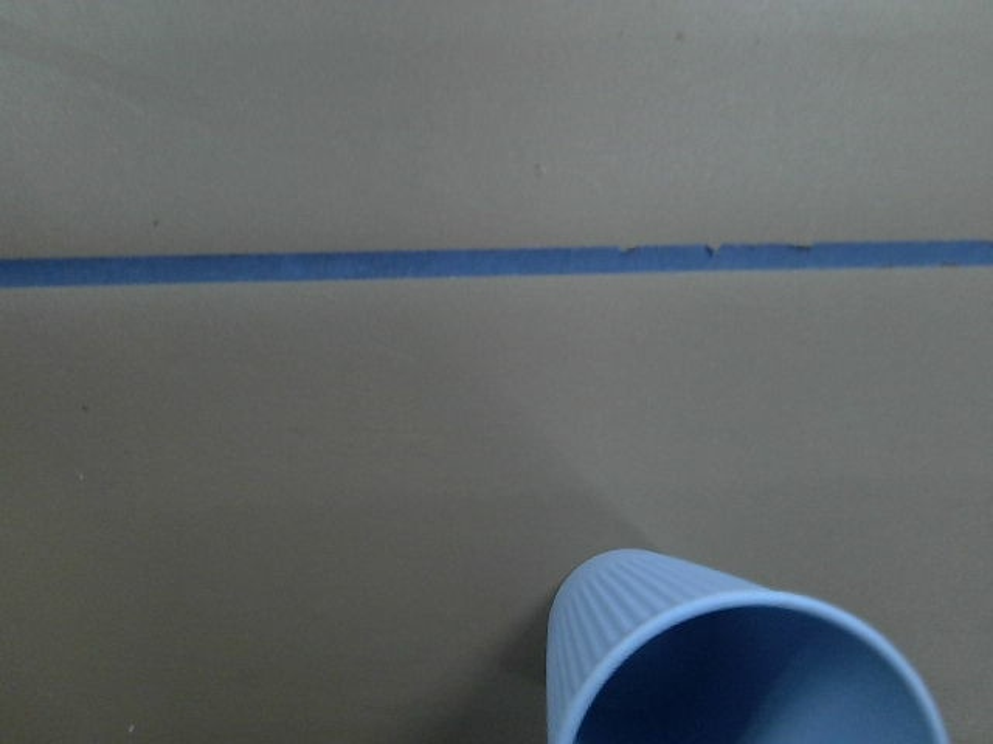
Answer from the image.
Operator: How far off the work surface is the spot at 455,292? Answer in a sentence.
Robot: Measured up from the work surface, the spot at 455,292 is at 0.0 cm.
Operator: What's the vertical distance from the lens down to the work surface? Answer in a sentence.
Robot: The camera is 25.2 cm above the work surface.
